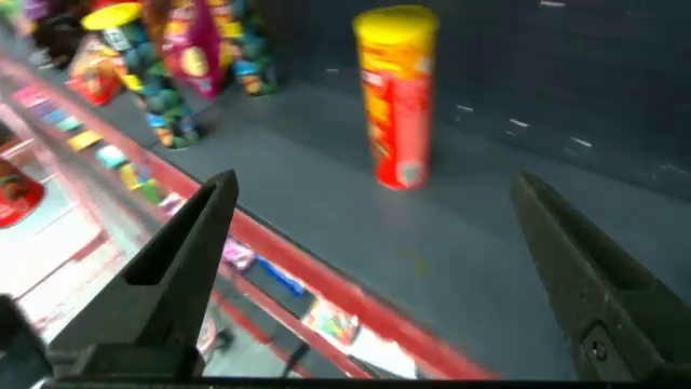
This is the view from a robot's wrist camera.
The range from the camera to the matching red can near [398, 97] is 36 cm.
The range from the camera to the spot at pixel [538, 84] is 44 cm.
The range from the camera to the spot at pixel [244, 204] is 49 cm.
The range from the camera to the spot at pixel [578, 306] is 8 cm.
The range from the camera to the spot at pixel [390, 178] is 46 cm.
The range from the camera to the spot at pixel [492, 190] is 45 cm.
